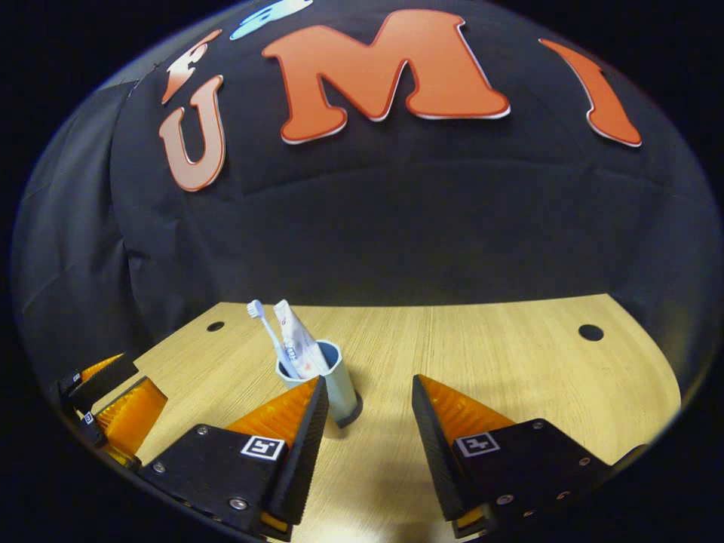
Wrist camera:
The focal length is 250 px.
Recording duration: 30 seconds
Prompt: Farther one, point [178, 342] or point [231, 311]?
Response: Point [231, 311].

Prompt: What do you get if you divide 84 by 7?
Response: 12

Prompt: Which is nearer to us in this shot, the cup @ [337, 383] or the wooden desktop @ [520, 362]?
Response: The cup.

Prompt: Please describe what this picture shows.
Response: A robot gripper is facing a wooden table that holds a cup with a toothbrush and a tube in it, with a dark cloth and large letters behind.

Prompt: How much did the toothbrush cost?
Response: The photo doesn't show what the toothbrush cost, so I can't tell.

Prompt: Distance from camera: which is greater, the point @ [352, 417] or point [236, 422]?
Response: The point @ [352, 417].

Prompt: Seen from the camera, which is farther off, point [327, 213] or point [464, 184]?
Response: Point [327, 213].

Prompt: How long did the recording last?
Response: The recording lasted 30 seconds.

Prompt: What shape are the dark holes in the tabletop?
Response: Round

